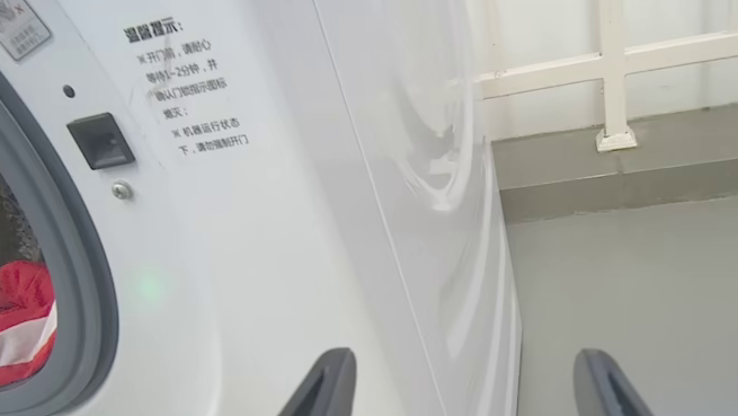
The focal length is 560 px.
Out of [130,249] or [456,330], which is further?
[456,330]

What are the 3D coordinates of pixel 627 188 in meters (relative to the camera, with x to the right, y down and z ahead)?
(0.417, -0.033, 0.849)

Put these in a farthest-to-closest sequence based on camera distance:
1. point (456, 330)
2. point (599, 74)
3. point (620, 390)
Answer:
point (599, 74) → point (456, 330) → point (620, 390)

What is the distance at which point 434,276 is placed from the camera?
330 mm

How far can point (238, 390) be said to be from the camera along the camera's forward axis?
10.65 inches

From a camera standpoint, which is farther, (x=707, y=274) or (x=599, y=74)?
(x=599, y=74)

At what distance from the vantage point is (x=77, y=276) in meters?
0.28

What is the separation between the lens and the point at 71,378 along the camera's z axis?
0.33m

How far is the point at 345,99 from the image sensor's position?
9.33 inches

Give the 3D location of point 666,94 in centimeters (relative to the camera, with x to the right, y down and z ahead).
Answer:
(52.4, -20.3, 93.1)

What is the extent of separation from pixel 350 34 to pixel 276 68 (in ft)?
0.23

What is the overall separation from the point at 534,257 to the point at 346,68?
688 mm

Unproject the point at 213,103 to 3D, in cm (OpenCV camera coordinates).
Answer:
(-5.2, -3.5, 20.1)

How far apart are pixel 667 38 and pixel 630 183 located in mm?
238

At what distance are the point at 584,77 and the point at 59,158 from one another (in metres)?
0.81

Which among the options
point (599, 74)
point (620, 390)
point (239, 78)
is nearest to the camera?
point (620, 390)

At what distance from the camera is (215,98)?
0.20m

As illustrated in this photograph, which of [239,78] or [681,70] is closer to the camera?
[239,78]

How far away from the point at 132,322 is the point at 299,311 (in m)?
0.11

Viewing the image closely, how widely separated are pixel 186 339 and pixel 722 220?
0.82m

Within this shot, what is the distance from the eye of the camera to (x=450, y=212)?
0.39 meters

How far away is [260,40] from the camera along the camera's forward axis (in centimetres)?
18.8

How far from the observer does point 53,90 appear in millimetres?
238
